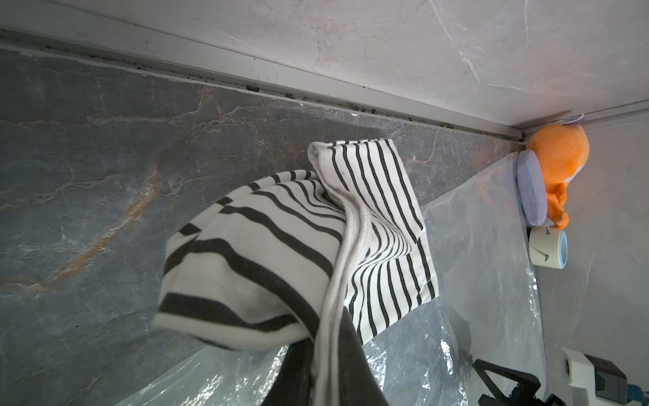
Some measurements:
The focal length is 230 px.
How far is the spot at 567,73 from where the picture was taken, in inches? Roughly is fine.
12 inches

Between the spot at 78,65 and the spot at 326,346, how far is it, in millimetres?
189 millimetres

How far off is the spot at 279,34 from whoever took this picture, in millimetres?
175 millimetres

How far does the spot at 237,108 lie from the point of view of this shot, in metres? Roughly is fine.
0.18 metres

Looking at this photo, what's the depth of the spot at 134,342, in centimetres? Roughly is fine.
13 centimetres

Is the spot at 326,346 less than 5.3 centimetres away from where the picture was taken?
nope

